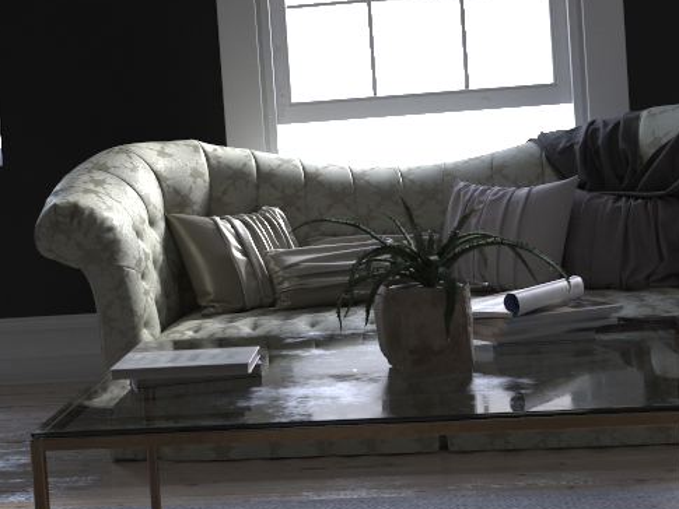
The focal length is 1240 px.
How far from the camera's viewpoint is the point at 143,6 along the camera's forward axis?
231 inches

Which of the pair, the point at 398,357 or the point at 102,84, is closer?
the point at 398,357

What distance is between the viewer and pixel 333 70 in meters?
5.85

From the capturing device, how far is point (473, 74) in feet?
19.1

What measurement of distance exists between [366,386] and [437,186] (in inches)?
108

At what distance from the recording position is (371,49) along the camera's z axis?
5.82m

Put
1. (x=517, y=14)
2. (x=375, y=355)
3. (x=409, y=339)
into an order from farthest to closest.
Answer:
1. (x=517, y=14)
2. (x=375, y=355)
3. (x=409, y=339)

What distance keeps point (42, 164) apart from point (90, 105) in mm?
374

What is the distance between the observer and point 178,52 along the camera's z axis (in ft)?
19.3

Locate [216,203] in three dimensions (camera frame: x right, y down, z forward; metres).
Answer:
(-0.52, -0.21, 5.18)

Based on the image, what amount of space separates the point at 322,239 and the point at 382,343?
249 cm

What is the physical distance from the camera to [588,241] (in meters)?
4.85

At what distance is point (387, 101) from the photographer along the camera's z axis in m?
5.83

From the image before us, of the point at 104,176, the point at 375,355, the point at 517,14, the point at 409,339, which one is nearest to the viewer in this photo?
the point at 409,339

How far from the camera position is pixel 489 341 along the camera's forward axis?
291 centimetres

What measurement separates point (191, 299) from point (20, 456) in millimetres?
956

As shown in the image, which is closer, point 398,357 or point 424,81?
point 398,357

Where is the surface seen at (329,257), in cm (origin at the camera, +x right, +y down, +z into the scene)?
(-4, 1, 481)

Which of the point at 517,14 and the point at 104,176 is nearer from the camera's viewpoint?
the point at 104,176

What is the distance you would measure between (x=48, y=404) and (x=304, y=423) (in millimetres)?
3430

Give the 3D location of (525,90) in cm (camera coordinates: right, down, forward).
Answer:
(86, -76, 580)

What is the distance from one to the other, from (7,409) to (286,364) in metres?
2.91

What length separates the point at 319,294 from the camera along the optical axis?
474 cm
